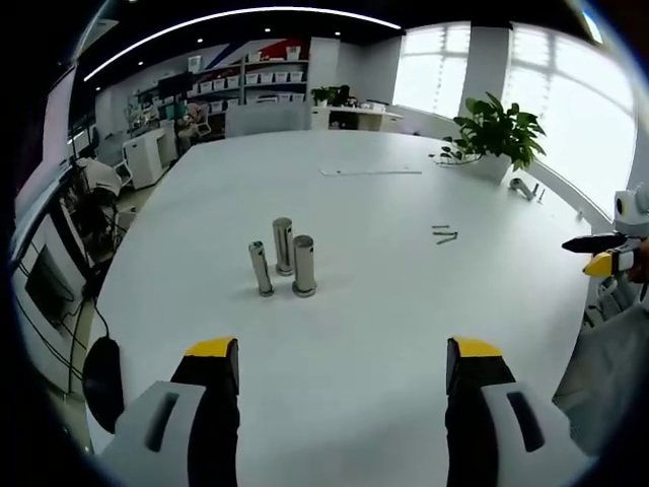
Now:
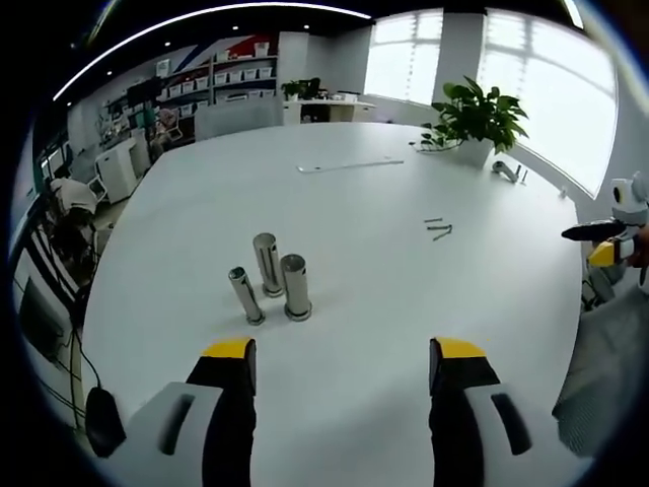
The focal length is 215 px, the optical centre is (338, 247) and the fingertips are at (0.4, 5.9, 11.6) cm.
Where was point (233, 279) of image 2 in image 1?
[252, 250]
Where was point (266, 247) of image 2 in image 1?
[283, 228]
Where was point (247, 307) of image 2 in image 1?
[261, 280]
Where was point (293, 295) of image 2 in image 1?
[301, 273]
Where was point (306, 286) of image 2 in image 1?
[312, 265]
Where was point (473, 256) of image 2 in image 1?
[476, 263]
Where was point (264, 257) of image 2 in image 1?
[280, 237]
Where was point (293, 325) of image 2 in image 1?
[299, 300]
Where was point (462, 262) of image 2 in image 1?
[465, 267]
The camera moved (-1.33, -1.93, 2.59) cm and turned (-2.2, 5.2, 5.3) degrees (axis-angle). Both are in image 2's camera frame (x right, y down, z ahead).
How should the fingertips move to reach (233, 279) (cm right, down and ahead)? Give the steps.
Same point in image 1: (252, 250)
Lens distortion: too large to triangulate
Depth: about 13.9 cm
Right of the camera: about -7.5 cm
Down from the camera: about 2.3 cm
Offset = (right, down, depth) - fingertips = (-7.5, 2.3, 13.9) - (0.4, 5.9, 11.6) = (-7.9, -3.6, 2.3) cm
Between the fingers? no
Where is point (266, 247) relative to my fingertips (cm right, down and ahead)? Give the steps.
Same point in image 1: (283, 228)
Lens distortion: small
With the camera's turn undone = (283, 228) rotated by (2.2, -5.2, -5.3) degrees = (259, 225)
Disparity in y = 225 - 247 = -22 px
Pixels from centre = 225 - 247 = -22 px
Depth = (focal length * move down - pixels from centre * move ahead) / disparity = (215 * (-1.93) - (-22) * 2.59) / (-22) = (-414.95 - (-56.98)) / (-22) = -357.97 / (-22) = 16.3 cm
Right of the camera: about -5.7 cm
Down from the camera: about 0.0 cm
Offset = (right, down, depth) - fingertips = (-5.7, 0.0, 16.3) - (0.4, 5.9, 11.6) = (-6.1, -5.9, 4.7) cm
Between the fingers? no
